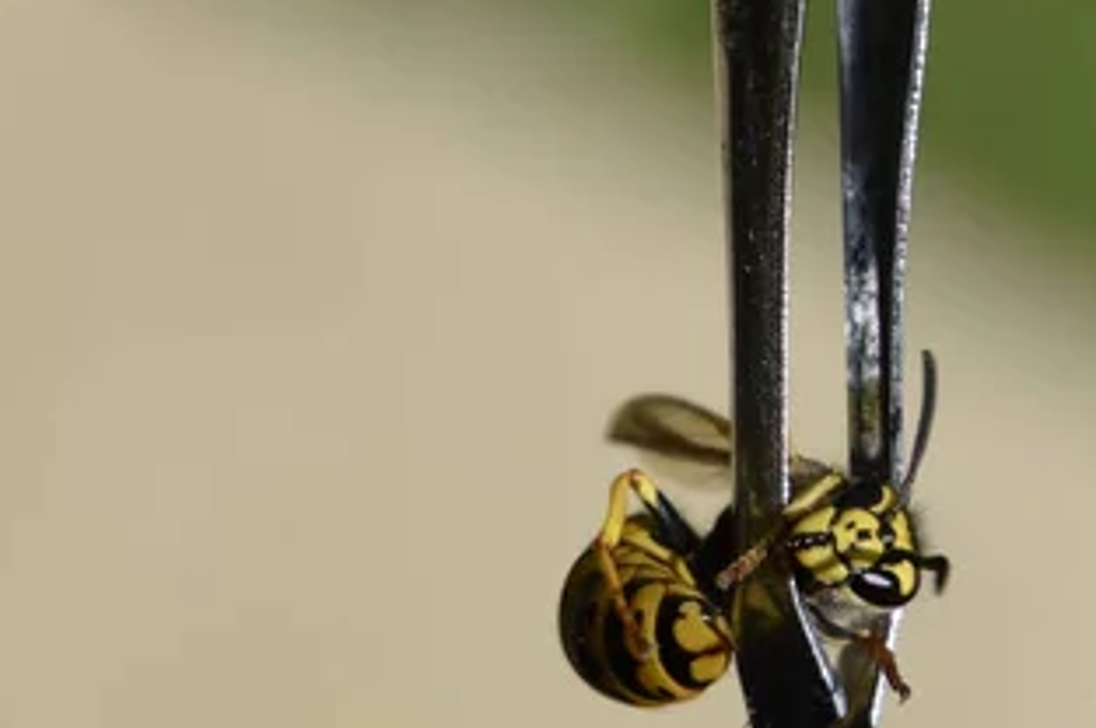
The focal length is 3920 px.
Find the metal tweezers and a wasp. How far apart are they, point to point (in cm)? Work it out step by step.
Metal tweezers: at (870, 141), depth ≈ 13.9 cm
Wasp: at (695, 572), depth ≈ 14.0 cm
Difference across the image ≈ 1.7 cm
Depth difference = 14.0 − 13.9 = 0.1 cm
Straight-line distance = √(difference across the image² + depth difference²) = √(1.7² + 0.1²) = 1.7 cm
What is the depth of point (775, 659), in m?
0.135
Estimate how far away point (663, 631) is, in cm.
13.8
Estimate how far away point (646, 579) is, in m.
0.139
